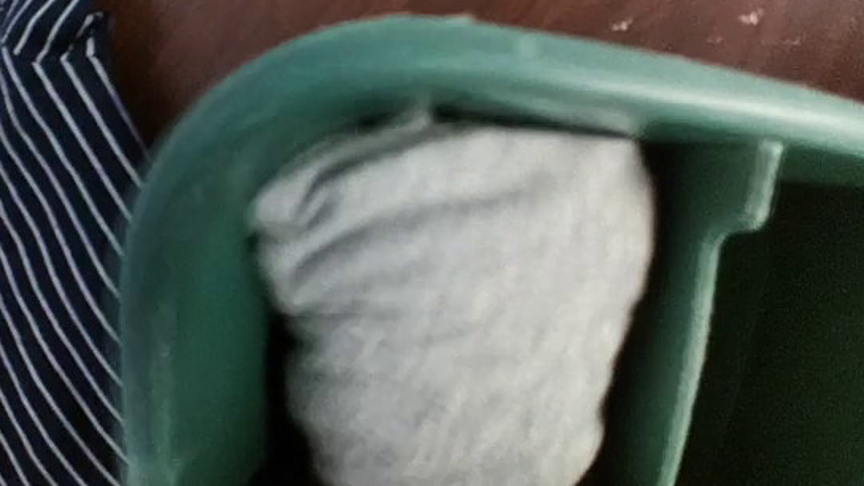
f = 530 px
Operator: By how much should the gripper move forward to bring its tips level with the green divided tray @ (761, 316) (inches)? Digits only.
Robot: 2.0
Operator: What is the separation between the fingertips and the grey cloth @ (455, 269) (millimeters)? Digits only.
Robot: 54
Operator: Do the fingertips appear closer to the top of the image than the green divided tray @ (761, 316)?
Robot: no
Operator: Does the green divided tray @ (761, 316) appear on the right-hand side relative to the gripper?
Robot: yes
